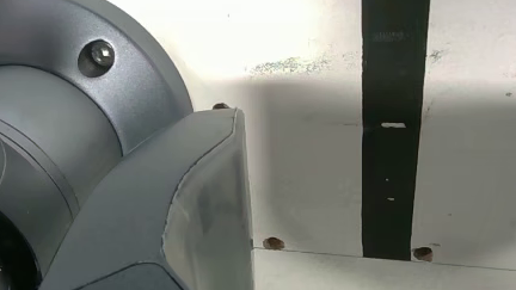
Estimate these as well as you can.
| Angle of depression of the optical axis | 54 degrees |
